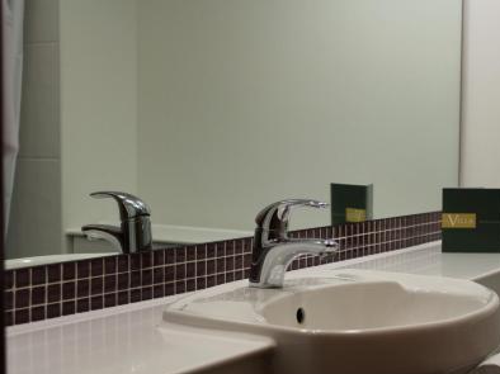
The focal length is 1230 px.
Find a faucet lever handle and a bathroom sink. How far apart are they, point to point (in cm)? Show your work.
Faucet lever handle: at (282, 213), depth ~ 200.0 cm
Bathroom sink: at (357, 331), depth ~ 166.3 cm
Offset in the image plane ~ 19.3 cm
Depth offset = 200.0 - 166.3 = 33.7 cm
Total distance = sqrt(offset in the image plane**2 + depth offset**2) = sqrt(19.3**2 + 33.7**2) = 38.8 cm
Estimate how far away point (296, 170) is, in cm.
236.7
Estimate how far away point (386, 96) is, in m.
2.764
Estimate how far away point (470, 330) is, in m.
1.760
